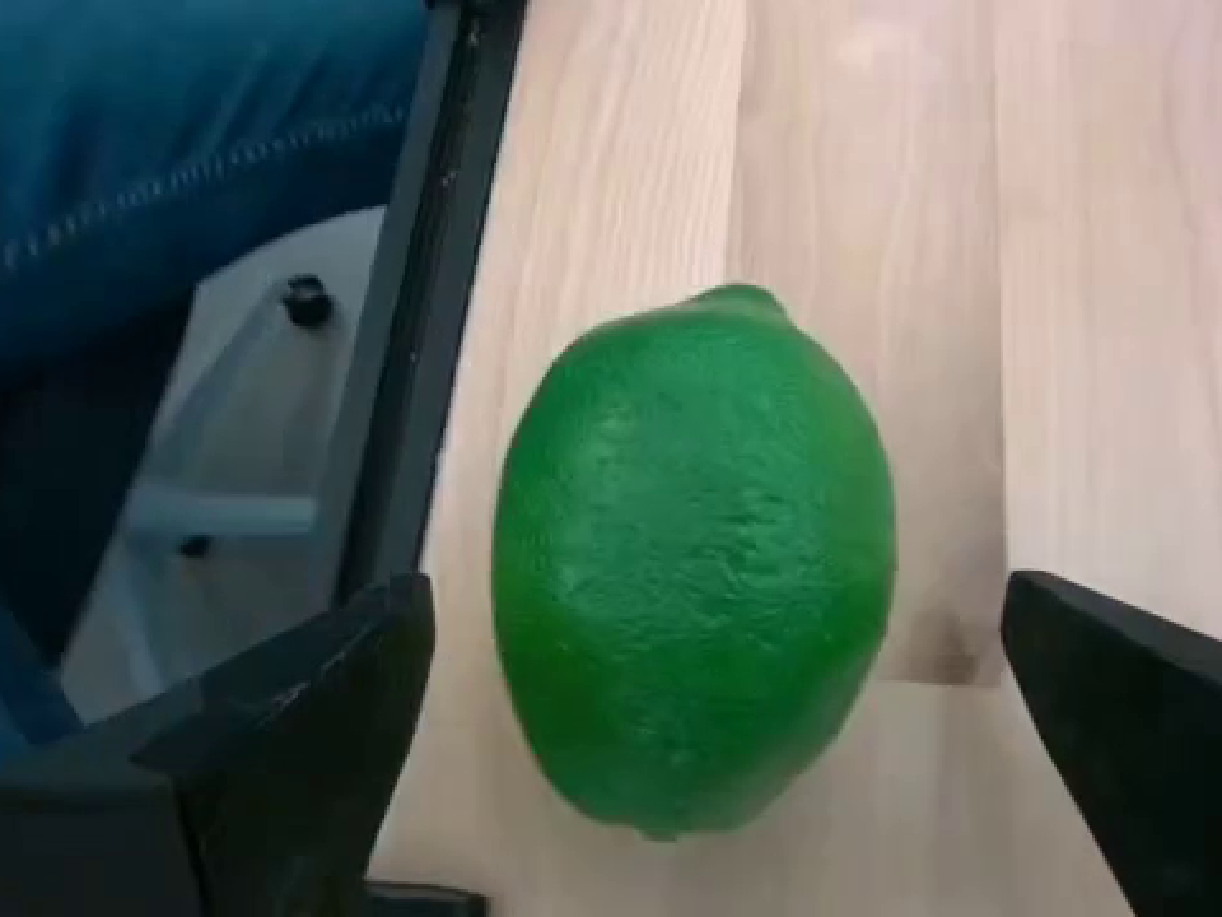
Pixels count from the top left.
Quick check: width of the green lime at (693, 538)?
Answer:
46 mm or so.
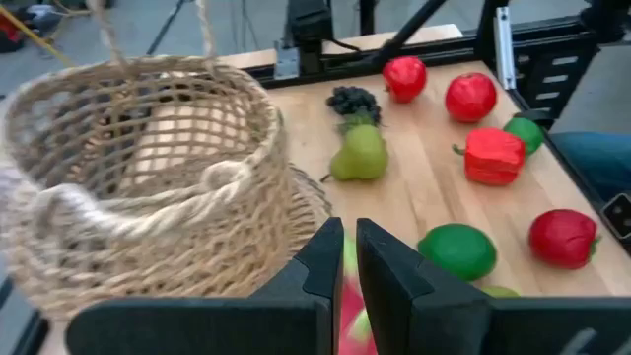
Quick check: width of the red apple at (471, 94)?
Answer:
78 mm or so.
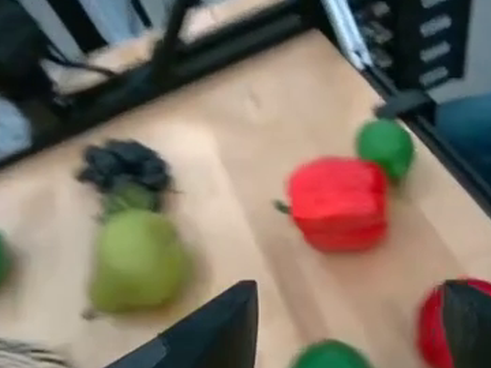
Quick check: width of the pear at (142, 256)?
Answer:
75 mm or so.
